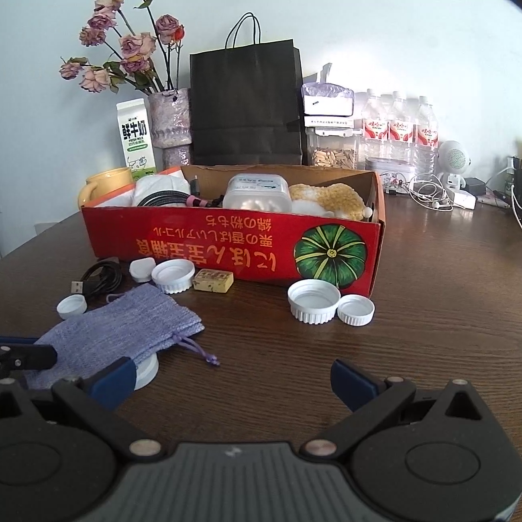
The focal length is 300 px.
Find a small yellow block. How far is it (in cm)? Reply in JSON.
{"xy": [208, 280], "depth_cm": 26.8}
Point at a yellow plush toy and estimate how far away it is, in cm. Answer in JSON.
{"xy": [339, 200], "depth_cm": 32.0}
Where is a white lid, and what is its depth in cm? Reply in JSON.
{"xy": [355, 310], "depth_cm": 21.8}
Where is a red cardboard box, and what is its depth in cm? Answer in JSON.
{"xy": [268, 247], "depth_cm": 24.8}
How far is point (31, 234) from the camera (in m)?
1.251
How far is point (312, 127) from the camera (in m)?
0.531
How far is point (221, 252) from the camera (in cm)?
27.1
